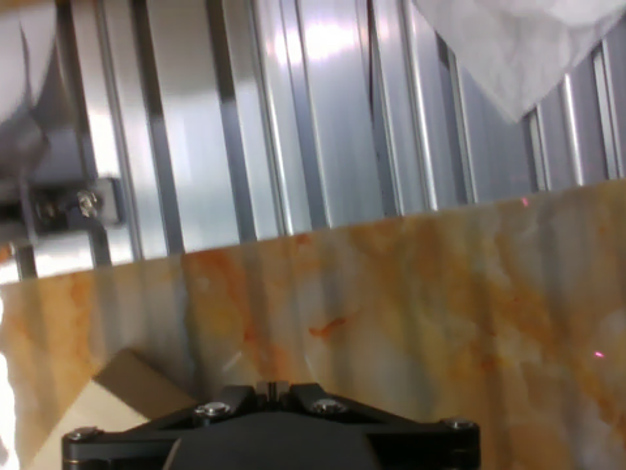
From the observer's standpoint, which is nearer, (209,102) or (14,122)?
(14,122)

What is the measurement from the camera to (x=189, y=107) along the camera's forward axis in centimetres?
31.4

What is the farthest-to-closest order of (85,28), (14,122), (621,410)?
(621,410) → (85,28) → (14,122)

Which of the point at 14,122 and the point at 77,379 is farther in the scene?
the point at 77,379

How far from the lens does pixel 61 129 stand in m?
0.31

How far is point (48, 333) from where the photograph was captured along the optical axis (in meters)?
0.31

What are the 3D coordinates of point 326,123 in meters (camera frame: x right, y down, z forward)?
(0.007, -0.060, 0.318)

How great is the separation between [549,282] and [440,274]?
0.193 ft

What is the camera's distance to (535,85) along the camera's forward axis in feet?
1.06

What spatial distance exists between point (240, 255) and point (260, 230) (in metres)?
0.02

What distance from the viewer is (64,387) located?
313mm

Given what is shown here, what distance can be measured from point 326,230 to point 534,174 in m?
0.12

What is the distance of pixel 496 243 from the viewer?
0.32m

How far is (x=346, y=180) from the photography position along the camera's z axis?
1.048ft

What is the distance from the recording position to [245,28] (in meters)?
0.31

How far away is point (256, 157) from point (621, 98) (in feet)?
0.65

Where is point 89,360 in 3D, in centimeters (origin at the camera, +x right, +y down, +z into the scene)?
(-12.1, 6.8, 31.4)

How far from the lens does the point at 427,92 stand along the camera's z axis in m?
0.32

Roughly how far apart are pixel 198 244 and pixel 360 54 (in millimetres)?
135

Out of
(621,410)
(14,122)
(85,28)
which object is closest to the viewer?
(14,122)

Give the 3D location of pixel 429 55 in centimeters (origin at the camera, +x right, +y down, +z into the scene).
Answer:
(6.2, -9.6, 32.0)

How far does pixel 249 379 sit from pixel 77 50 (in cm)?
19.9
